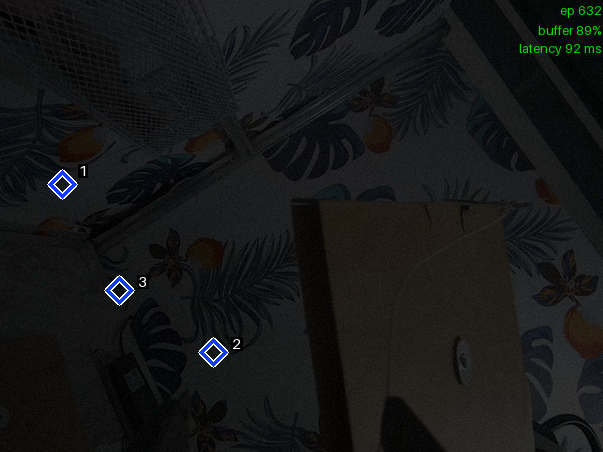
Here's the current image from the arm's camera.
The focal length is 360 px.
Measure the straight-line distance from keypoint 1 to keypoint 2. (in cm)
It's about 45.1 centimetres.
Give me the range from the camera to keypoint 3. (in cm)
The camera is 84.7 centimetres from keypoint 3.
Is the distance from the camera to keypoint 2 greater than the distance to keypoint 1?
Yes.
